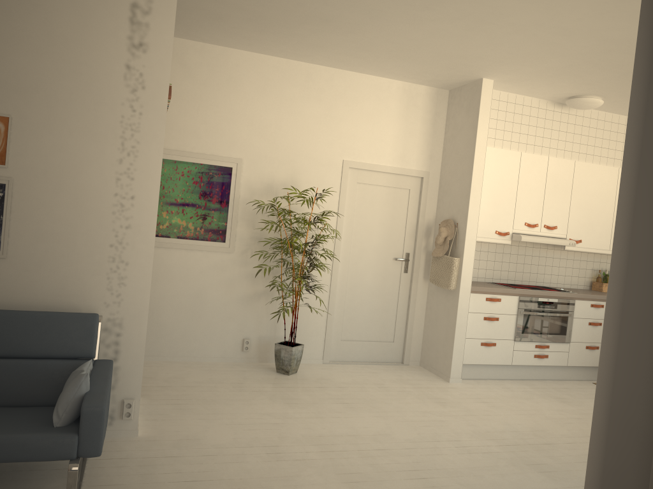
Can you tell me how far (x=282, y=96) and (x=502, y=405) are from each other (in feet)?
11.2

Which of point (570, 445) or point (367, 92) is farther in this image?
point (367, 92)

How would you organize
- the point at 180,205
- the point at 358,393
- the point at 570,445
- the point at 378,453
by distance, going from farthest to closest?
the point at 180,205
the point at 358,393
the point at 570,445
the point at 378,453

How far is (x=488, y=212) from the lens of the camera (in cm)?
573

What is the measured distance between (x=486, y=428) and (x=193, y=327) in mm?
2685

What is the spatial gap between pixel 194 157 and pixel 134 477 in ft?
9.69

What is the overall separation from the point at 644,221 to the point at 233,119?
197 inches

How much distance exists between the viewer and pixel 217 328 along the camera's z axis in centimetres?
527

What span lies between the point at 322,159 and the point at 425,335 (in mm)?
2120

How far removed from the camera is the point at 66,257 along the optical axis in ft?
10.6

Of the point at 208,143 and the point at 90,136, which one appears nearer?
the point at 90,136

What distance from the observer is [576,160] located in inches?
238

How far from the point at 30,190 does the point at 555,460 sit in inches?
143

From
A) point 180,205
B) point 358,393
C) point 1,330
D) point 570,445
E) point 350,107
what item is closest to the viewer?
point 1,330

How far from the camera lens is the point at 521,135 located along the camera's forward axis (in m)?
5.80

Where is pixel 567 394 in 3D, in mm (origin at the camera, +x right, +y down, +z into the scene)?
(2297, 1473, 5396)

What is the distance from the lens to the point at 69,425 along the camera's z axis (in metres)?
2.55

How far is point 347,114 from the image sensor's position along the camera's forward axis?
218 inches

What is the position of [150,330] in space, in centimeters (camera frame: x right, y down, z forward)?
(-158, 82, 509)

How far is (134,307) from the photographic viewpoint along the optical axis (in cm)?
336

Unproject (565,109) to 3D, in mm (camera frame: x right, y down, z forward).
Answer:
(2513, -1382, 5950)

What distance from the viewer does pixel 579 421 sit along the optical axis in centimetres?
459

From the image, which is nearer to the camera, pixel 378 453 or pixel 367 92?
pixel 378 453
